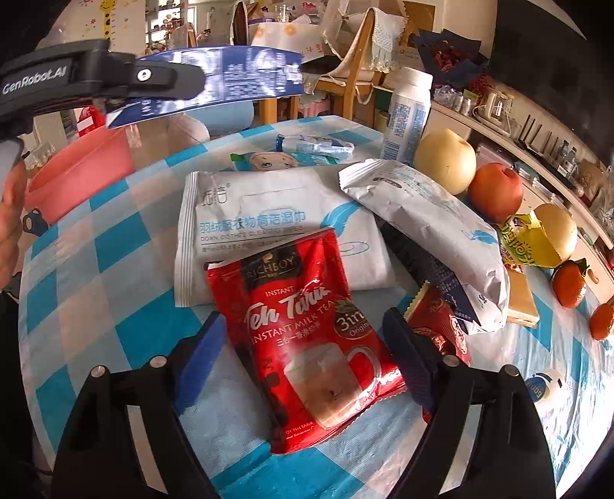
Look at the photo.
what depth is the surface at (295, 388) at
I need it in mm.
Around 91 millimeters
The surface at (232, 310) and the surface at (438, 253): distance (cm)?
Around 11.8 centimeters
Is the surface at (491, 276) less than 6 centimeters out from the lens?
Nope
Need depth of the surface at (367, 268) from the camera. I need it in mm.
Around 140 millimeters
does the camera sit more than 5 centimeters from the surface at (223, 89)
Yep
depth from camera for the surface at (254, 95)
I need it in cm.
Around 11.5 centimeters
